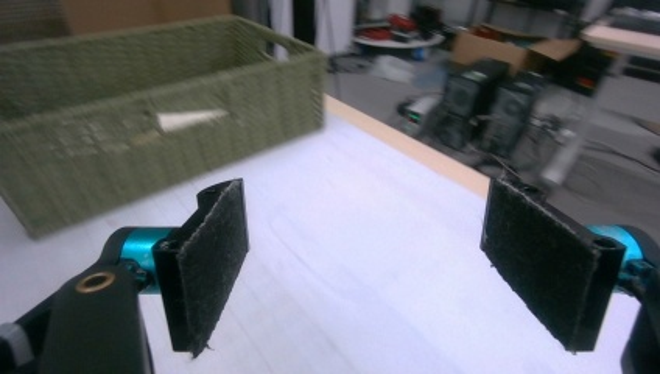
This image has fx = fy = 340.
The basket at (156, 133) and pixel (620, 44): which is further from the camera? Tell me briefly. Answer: I think pixel (620, 44).
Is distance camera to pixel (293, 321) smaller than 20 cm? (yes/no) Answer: No
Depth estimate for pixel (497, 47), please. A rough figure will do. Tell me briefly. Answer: 227 cm from the camera.
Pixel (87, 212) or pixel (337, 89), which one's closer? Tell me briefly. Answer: The closer one is pixel (87, 212).
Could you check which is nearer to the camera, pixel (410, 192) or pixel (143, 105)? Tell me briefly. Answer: The closer one is pixel (143, 105).
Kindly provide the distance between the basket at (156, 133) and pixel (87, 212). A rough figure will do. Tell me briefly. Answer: About 11 cm apart.
